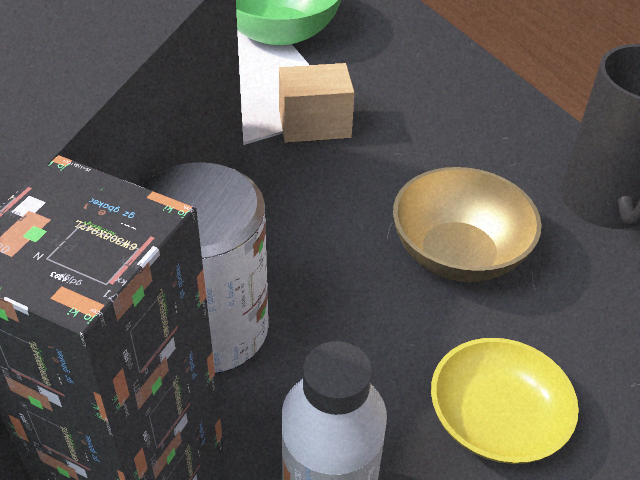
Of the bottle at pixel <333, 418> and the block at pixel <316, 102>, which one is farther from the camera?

the block

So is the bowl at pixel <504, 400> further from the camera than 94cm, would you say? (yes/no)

no

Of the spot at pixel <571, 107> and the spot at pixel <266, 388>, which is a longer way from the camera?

the spot at pixel <571, 107>

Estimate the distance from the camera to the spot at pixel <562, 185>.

62.0cm

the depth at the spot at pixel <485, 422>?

47.7cm

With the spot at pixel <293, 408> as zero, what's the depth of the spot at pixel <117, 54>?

5.7cm

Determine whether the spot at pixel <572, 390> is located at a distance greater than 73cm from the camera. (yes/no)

no

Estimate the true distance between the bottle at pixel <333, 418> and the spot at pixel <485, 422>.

14.7cm

